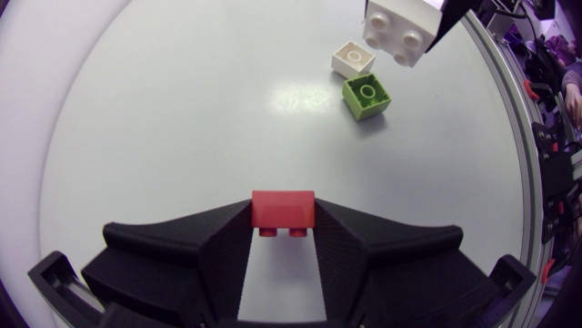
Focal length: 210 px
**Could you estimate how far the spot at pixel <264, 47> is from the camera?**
21.6 cm

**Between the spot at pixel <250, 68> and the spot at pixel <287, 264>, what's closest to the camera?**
the spot at pixel <287, 264>

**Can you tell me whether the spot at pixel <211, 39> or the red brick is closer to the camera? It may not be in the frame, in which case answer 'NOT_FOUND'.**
the red brick

